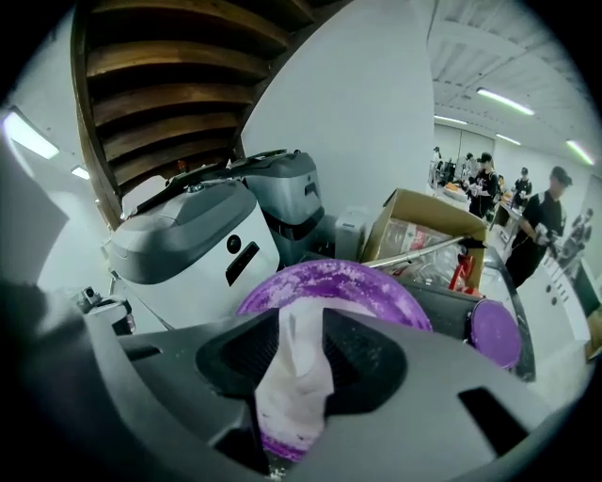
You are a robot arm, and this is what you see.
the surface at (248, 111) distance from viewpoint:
996mm
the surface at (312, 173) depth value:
910mm
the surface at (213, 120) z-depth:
896mm
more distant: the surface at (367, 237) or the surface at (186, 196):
the surface at (367, 237)
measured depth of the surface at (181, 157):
933mm
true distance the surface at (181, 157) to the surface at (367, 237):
1666mm
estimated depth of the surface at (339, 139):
898mm
